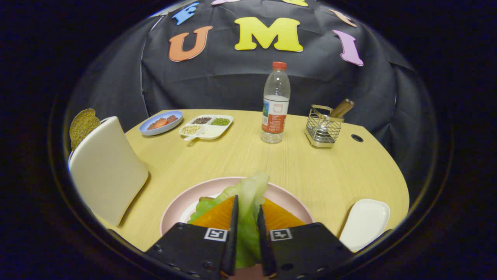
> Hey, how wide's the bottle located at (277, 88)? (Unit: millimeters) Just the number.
59
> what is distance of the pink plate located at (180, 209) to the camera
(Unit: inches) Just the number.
5.6
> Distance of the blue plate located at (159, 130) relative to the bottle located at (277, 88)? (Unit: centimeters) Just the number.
40.9
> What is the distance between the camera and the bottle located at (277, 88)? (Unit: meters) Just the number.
0.252
